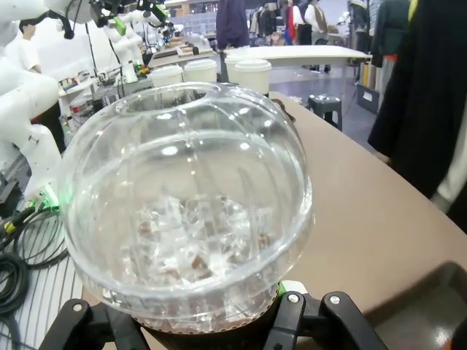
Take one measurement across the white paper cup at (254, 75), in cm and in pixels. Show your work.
True size ≈ 7.2 cm
Edges: (238, 74), (268, 77)
Apparent size = √((268 − 238)² + (77 − 74)²) = 30 px
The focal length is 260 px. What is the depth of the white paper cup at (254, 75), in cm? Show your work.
Depth = focal length × true size ÷ apparent size = 260 × 7.2 ÷ 30 = 62.4 cm
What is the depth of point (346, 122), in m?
2.78
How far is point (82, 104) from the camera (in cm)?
265.8
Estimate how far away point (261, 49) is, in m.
2.10
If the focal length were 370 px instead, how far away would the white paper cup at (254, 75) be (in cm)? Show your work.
Depth = focal length × true size ÷ apparent size = 370 × 7.2 ÷ 30 = 88.8 cm
